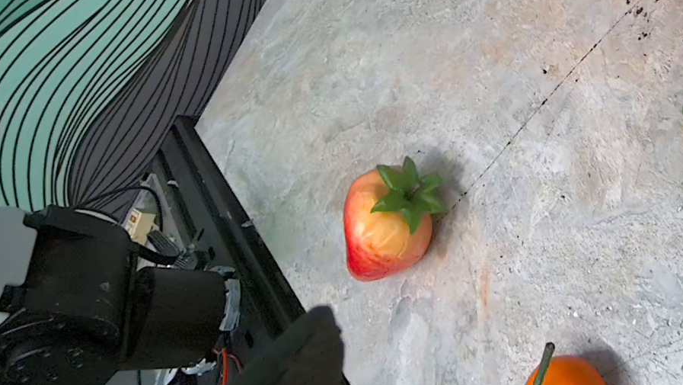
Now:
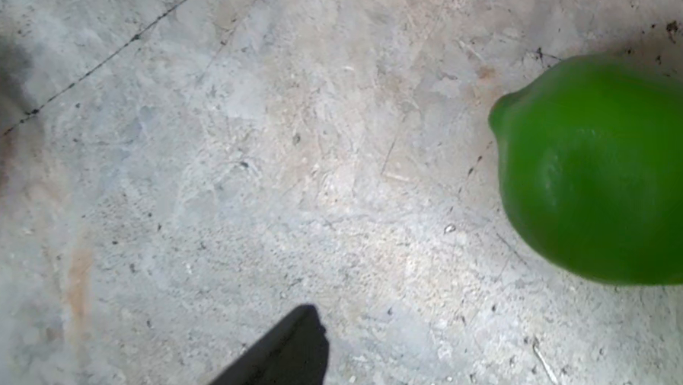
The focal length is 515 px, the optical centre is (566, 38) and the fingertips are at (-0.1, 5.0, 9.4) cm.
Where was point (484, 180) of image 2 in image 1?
out of view
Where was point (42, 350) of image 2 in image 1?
[467, 328]
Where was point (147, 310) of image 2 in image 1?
[518, 294]
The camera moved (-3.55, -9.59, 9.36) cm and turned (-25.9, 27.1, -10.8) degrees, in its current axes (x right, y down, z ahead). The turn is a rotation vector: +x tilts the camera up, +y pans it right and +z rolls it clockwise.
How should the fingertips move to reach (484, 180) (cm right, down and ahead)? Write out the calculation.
In image 1: out of view, so can't triangulate
Estimated depth: about 15.5 cm
Right of the camera: about -2.5 cm
Down from the camera: about 4.0 cm
From the fingertips = (right, down, depth) - fingertips = (-2.5, 4.0, 15.5) - (-0.1, 5.0, 9.4) = (-2.4, -1.0, 6.1) cm
Between the fingers? no
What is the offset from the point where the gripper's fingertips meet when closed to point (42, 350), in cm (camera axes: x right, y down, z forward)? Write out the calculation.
In image 1: (467, 328)
Lens distortion: small
Corrected for the turn = (467, 328) rotated by (25.9, -27.1, 10.8) degrees = (160, 51)
Parallax in y = 51 - 350 = -299 px
Pixels from centre = 51 - 38 = 13 px
Depth = (focal length * move down - pixels from centre * move ahead) / parallax = (515 * (-9.59) - 13 * 9.36) / (-299) = (-4938.85 - 121.68) / (-299) = -5060.53 / (-299) = 16.9 cm
Right of the camera: about -17.3 cm
Down from the camera: about 9.6 cm
From the fingertips = (right, down, depth) - fingertips = (-17.3, 9.6, 16.9) - (-0.1, 5.0, 9.4) = (-17.2, 4.6, 7.5) cm
Between the fingers? no
